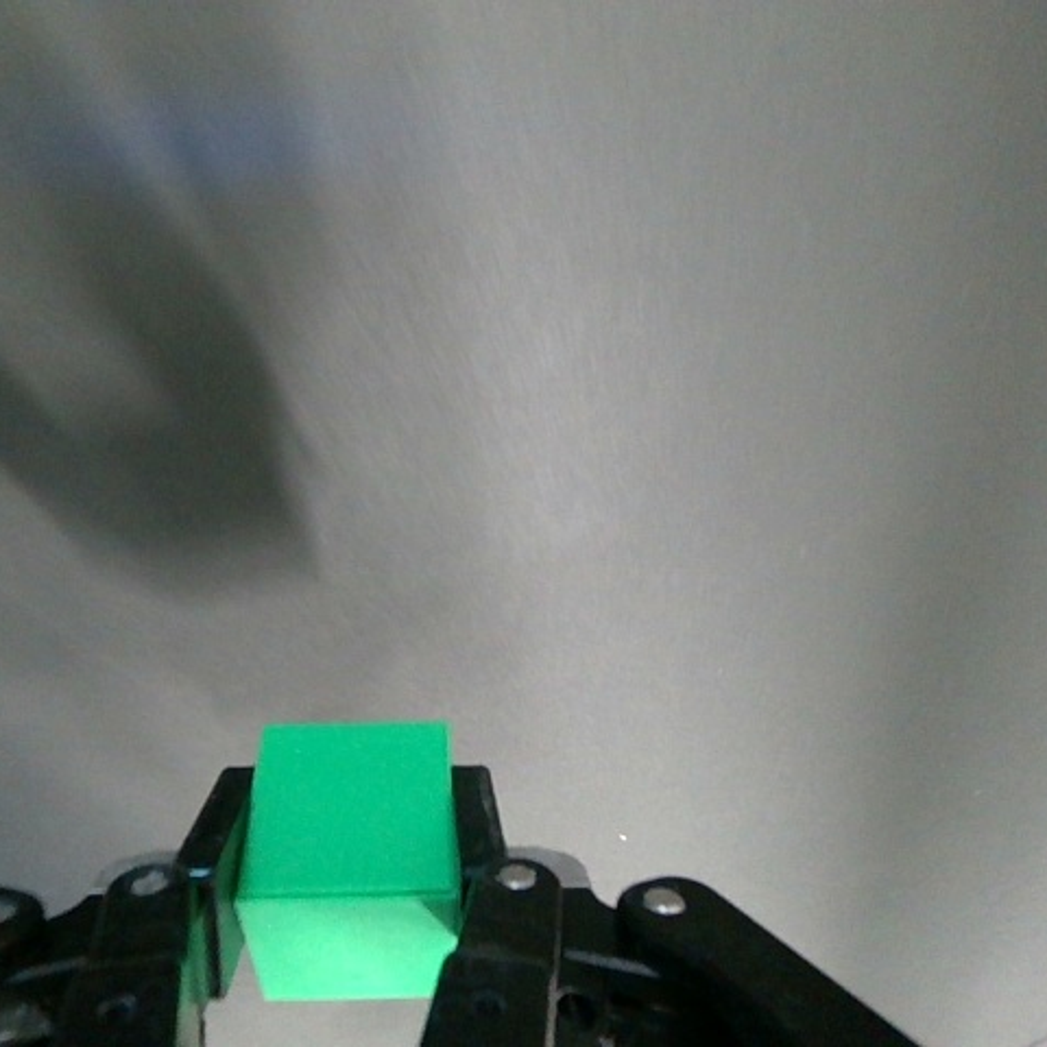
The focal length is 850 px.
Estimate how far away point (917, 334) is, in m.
0.191
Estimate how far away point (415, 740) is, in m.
0.154
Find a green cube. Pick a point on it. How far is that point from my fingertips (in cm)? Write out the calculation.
Where the fingertips would meet: pixel (357, 852), depth ~ 16.4 cm
Green cube: pixel (352, 877), depth ~ 13.3 cm
Ahead = object depth - fingertip depth = 13.3 - 16.4 = -3.1 cm
Right of the fingertips ~ 0.1 cm
Down from the fingertips ~ -0.8 cm
Distance = sqrt(ahead**2 + right**2 + down**2) = sqrt((-3.1)**2 + 0.1**2 + (-0.8)**2) = 3.2 cm
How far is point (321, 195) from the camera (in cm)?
14.8
